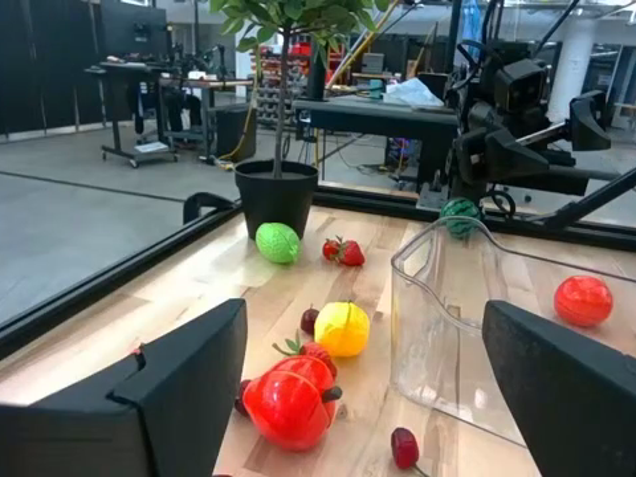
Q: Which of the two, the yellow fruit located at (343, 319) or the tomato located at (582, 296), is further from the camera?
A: It's the tomato.
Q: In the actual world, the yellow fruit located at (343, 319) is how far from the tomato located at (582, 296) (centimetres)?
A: Approximately 27.3 centimetres.
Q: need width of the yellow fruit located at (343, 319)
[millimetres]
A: Best guess: 48 millimetres.
